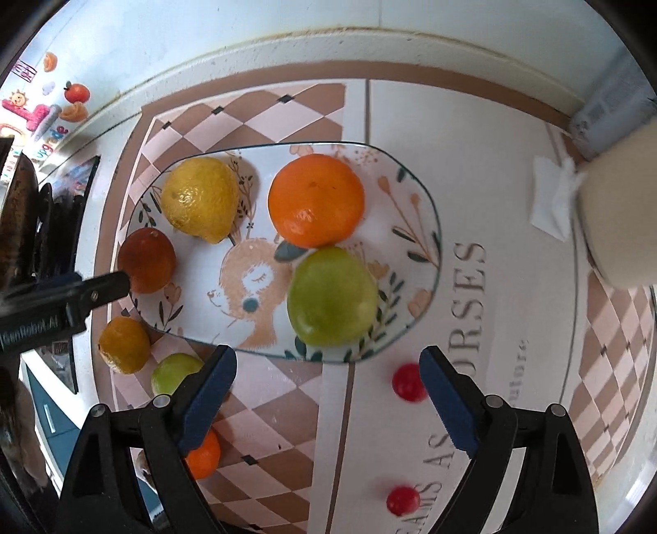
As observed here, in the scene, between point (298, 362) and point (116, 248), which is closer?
point (298, 362)

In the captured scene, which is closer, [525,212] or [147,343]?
[525,212]

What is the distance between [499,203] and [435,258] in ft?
0.326

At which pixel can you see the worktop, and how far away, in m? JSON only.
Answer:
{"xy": [411, 123], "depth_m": 0.195}

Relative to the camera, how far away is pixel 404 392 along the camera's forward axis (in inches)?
6.32

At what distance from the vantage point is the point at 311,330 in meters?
0.140

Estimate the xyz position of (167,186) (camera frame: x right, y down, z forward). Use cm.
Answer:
(-11.2, -6.6, 14.6)

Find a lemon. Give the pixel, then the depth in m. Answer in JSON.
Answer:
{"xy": [200, 199], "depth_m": 0.148}

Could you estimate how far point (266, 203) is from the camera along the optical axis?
0.197 meters

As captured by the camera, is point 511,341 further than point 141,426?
Yes

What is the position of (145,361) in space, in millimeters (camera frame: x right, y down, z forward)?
(-177, 79, 192)

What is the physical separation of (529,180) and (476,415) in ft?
0.771

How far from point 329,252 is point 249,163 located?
0.369ft

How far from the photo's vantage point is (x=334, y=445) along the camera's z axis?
0.182 metres

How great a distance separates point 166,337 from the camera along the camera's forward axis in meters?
0.210

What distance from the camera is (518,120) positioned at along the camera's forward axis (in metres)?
0.180

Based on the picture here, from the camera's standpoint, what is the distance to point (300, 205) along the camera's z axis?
0.144 m

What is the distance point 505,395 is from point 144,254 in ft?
1.060

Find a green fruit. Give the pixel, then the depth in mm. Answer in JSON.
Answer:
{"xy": [331, 297], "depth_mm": 135}

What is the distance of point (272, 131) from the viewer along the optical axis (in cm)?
21.1
